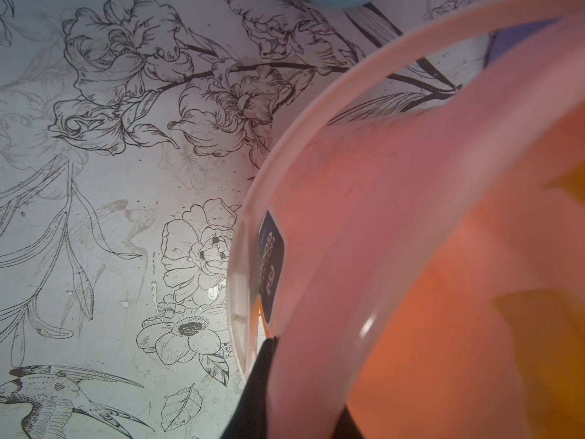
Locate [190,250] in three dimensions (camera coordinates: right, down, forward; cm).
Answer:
(-10.0, 2.8, 24.3)

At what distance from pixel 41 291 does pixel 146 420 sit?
0.163 meters

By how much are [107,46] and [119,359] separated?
26.3 centimetres

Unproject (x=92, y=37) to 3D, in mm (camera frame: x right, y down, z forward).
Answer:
(-155, -133, 189)

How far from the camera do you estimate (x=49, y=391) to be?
234mm

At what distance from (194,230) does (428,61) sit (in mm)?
305

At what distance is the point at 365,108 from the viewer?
263 millimetres

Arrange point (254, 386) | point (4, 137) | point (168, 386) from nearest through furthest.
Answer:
point (254, 386)
point (4, 137)
point (168, 386)

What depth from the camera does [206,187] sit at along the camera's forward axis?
0.772ft

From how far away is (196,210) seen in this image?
0.237 meters

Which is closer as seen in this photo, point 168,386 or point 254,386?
point 254,386

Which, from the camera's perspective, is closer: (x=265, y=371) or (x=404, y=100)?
(x=265, y=371)

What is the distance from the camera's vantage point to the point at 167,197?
22.8cm

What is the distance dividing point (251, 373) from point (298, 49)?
251 millimetres

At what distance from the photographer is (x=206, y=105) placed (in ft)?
0.725

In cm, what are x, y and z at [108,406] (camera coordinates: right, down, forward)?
(-18.5, 17.7, 25.2)

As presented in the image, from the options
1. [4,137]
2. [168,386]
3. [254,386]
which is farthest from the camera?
[168,386]

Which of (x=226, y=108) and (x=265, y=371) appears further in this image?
(x=226, y=108)

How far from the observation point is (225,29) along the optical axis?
212 mm

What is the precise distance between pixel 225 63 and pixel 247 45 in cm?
2.5

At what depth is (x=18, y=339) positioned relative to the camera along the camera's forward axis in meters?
0.218

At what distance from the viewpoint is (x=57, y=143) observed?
0.646 feet

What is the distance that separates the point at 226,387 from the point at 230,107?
0.284 m
